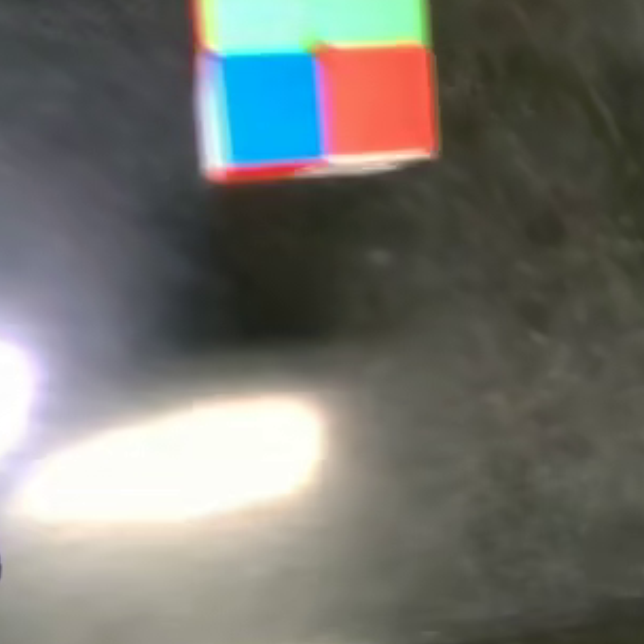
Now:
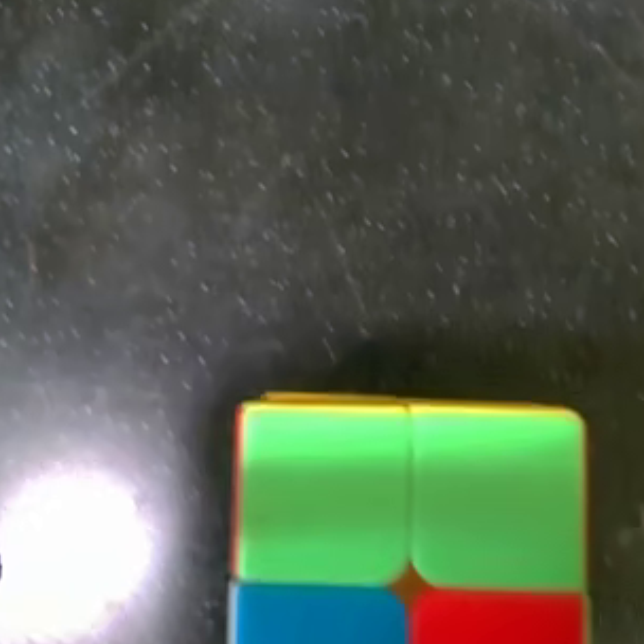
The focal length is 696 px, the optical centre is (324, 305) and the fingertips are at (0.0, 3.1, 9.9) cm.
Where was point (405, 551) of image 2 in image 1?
[314, 26]
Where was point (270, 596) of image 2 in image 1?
[235, 64]
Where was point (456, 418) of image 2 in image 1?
out of view
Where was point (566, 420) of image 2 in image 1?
out of view
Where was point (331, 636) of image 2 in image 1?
[276, 86]
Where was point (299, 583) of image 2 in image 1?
[252, 54]
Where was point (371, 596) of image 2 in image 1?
[297, 58]
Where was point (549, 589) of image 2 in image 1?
[405, 42]
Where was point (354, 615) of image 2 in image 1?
[288, 72]
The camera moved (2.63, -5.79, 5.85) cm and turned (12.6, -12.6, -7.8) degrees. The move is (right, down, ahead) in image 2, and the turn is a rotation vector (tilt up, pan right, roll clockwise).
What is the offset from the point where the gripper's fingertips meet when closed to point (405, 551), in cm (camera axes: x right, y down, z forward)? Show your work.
Match in image 1: (314, 26)
Lens distortion: small
Without the rotation = (314, 26) rotated by (-12.6, 12.6, 7.8) degrees = (492, 198)
Shift in y = 198 − 551 = -353 px
Pixels from centre = 198 − 305 = -107 px
Depth = (focal length × move down − pixels from centre × move ahead) ÷ shift = (696 × (-5.79) − (-107) × 5.85) ÷ (-353) = (-4029.84 − (-625.95)) ÷ (-353) = -3403.89 ÷ (-353) = 9.6 cm
Right of the camera = (x − centre x) × depth ÷ focal length = (405 − 324) × 9.6 ÷ 696 = 1.1 cm
Down from the camera = (y − centre y) × depth ÷ focal length = (551 − 305) × 9.6 ÷ 696 = 3.4 cm
From the fingertips = (right, down, depth) − fingertips = (1.1, 3.4, 9.6) − (0.0, 3.1, 9.9) = (1.1, 0.3, -0.3) cm
Would the fingertips close on that exact spot? yes
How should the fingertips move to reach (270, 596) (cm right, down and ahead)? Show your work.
Match in image 1: (235, 64)
Lens distortion: small
Without the rotation = (235, 64) rotated by (-12.6, 12.6, 7.8) degrees = (411, 227)
Shift in y = 227 − 596 = -369 px
Pixels from centre = 227 − 305 = -78 px
Depth = (focal length × move down − pixels from centre × move ahead) ÷ shift = (696 × (-5.79) − (-78) × 5.85) ÷ (-369) = (-4029.84 − (-456.3)) ÷ (-369) = -3573.54 ÷ (-369) = 9.7 cm
Right of the camera = (x − centre x) × depth ÷ focal length = (270 − 324) × 9.7 ÷ 696 = -0.8 cm
Down from the camera = (y − centre y) × depth ÷ focal length = (596 − 305) × 9.7 ÷ 696 = 4.1 cm
From the fingertips = (right, down, depth) − fingertips = (-0.8, 4.1, 9.7) − (0.0, 3.1, 9.9) = (-0.8, 1.0, -0.2) cm
Would the fingertips close on that exact spot? yes
